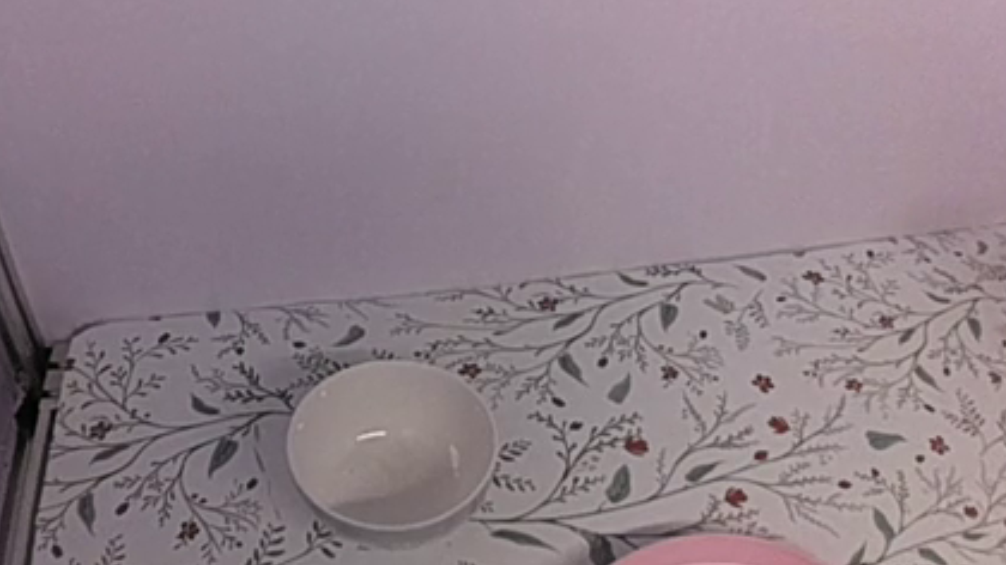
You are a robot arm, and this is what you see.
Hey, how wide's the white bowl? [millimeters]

114 millimetres.

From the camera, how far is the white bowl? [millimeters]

473 millimetres.

